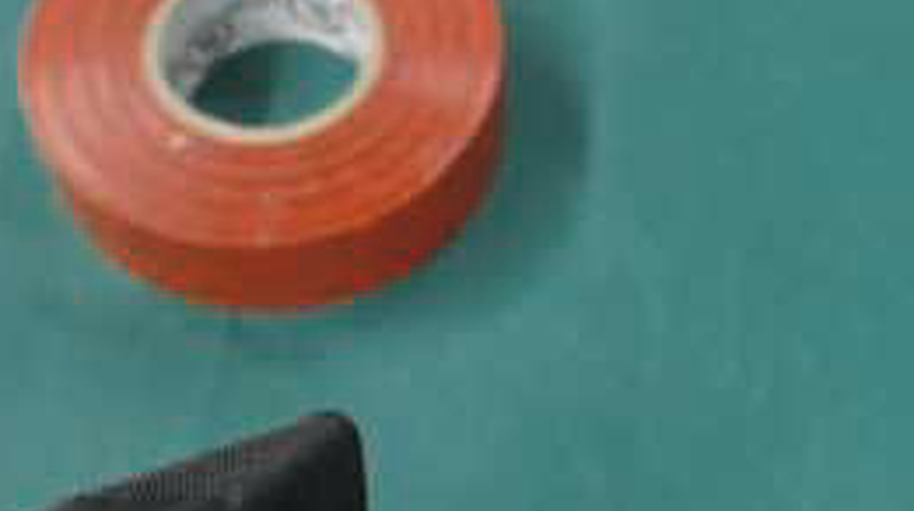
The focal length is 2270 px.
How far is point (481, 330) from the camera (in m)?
0.34
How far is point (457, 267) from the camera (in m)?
0.35
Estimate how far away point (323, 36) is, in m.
0.36
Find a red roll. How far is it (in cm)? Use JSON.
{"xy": [316, 211], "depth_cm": 33.4}
